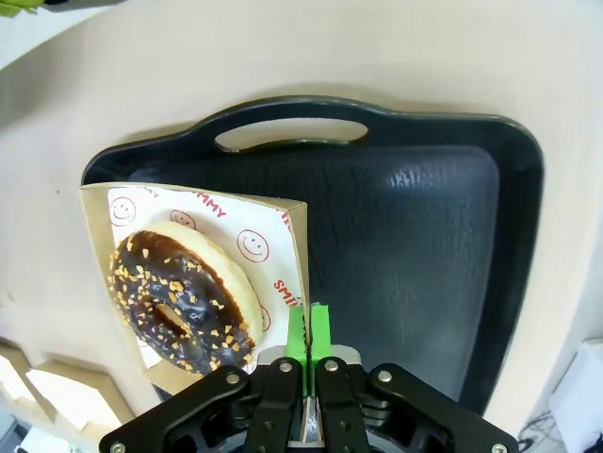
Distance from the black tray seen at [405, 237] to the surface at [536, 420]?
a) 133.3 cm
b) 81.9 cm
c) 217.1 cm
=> c)
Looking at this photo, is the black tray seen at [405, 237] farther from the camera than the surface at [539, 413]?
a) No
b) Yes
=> a)
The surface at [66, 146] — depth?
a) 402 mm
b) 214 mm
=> b)
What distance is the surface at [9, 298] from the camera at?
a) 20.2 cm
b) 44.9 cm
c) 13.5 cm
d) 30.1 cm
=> d)
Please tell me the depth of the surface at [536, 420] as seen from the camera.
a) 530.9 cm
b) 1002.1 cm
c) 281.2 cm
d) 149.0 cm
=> d)
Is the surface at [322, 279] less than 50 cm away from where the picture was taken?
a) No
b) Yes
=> b)
